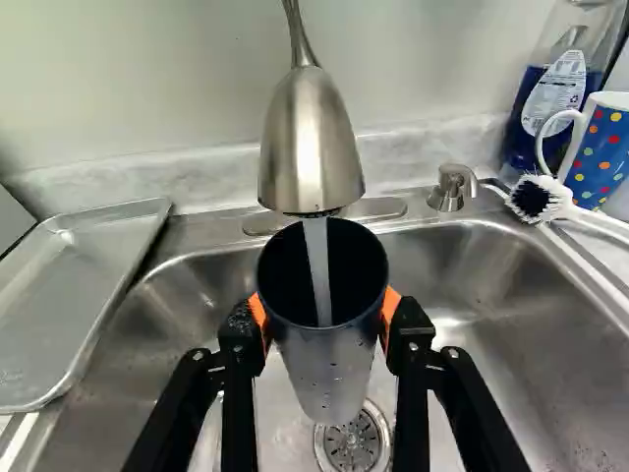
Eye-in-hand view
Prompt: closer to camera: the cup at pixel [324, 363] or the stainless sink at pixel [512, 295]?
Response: Looking at the cup at pixel [324, 363] and the stainless sink at pixel [512, 295], the camera sits closer to the cup.

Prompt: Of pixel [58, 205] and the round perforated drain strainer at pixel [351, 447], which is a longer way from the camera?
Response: Depth comparison of pixel [58, 205] and the round perforated drain strainer at pixel [351, 447]: the farther is pixel [58, 205].

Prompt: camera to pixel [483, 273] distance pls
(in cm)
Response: Seen from the camera, pixel [483, 273] lies at a depth of 37.3 centimeters.

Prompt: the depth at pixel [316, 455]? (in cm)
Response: The distance between the lens and pixel [316, 455] is 33.3 centimeters.

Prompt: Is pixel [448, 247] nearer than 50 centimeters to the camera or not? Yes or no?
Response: Yes.

